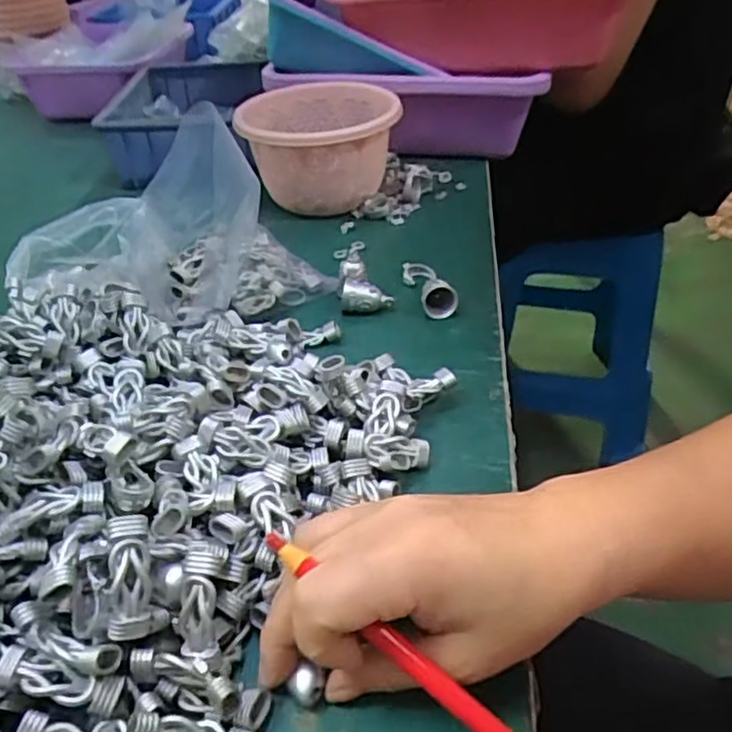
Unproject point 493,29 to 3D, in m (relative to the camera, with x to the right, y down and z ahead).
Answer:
(0.112, -0.295, 0.591)

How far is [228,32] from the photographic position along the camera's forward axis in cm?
93.4

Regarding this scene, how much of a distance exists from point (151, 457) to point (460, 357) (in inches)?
8.44

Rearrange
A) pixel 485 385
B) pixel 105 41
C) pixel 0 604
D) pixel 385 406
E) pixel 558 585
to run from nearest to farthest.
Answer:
pixel 558 585
pixel 0 604
pixel 385 406
pixel 485 385
pixel 105 41

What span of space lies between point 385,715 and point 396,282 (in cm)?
33.1

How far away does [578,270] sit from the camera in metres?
1.167

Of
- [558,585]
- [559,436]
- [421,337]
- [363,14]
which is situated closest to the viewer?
[558,585]

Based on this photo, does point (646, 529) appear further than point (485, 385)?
No

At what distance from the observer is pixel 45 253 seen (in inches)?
19.58

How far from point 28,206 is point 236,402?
483 millimetres

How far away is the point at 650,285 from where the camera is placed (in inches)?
46.41

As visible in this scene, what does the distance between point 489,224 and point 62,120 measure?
0.662 meters

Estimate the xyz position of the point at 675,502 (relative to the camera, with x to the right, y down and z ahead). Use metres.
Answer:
(0.124, 0.055, 0.270)

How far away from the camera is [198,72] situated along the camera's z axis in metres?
0.849

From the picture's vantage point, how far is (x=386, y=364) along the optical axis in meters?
0.428

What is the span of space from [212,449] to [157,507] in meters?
0.040

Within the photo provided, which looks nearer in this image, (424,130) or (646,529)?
(646,529)

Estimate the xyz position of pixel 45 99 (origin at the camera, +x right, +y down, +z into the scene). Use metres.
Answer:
(-0.441, -0.366, 0.925)

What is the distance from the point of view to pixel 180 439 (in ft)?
1.044

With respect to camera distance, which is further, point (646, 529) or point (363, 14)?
point (363, 14)

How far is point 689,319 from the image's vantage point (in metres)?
1.639

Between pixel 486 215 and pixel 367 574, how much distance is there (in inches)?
18.02

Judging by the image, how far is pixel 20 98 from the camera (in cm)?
103.7
